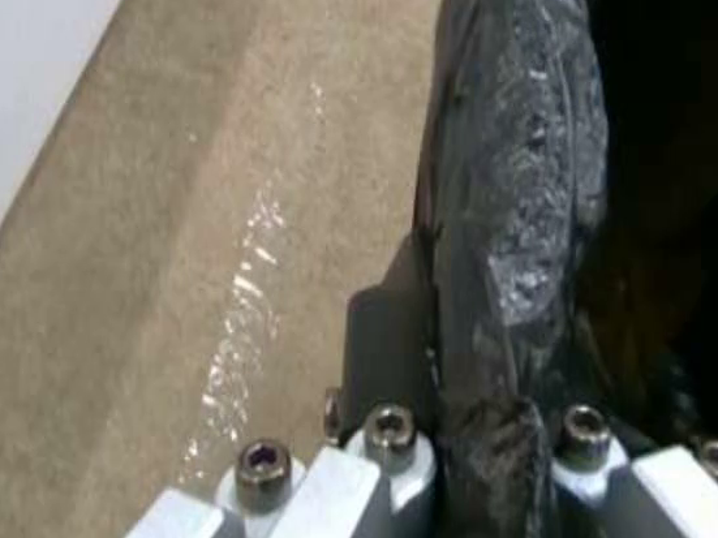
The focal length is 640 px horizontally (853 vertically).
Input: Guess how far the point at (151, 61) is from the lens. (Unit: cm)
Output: approximately 68.5 centimetres
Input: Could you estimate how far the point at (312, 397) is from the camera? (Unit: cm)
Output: approximately 54.8 centimetres
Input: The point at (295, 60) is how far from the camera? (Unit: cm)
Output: approximately 70.8 centimetres
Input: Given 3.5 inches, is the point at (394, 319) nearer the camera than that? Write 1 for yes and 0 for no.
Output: 0
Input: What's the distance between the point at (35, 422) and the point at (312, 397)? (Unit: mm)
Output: approximately 219 millimetres
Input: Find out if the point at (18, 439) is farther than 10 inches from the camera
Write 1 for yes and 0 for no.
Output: 1
